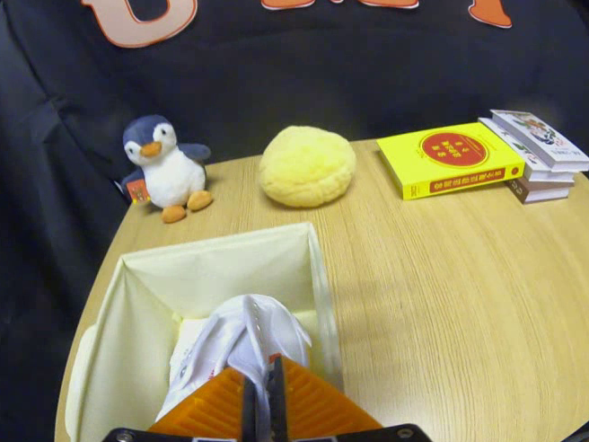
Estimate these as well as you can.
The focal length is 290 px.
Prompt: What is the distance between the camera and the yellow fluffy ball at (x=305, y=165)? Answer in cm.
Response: 43.4

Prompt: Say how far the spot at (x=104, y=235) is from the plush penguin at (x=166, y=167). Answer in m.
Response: 0.586

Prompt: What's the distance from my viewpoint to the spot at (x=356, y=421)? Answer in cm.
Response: 7.9

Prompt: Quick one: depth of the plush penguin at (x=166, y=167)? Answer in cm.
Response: 48.2

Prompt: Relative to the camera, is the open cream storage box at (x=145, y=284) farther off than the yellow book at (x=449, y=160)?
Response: no

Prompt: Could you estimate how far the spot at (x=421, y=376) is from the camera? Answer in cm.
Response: 26.8

